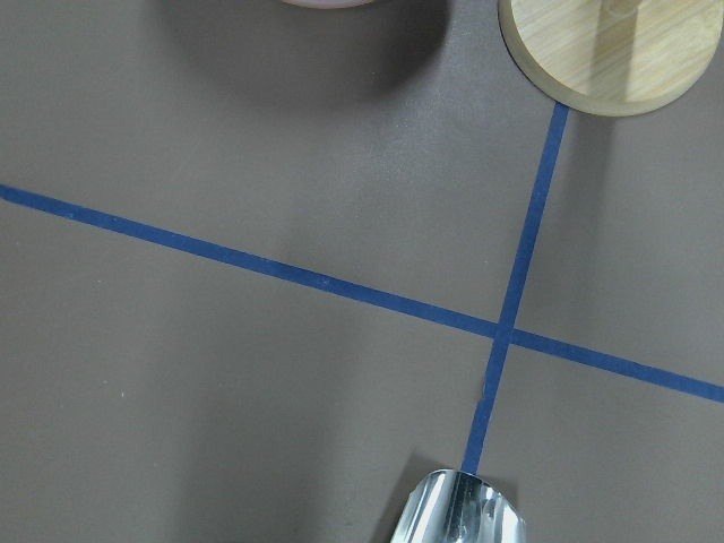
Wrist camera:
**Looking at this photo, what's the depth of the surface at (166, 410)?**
about 325 mm

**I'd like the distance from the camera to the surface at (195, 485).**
about 321 mm

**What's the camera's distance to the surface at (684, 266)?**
about 340 mm

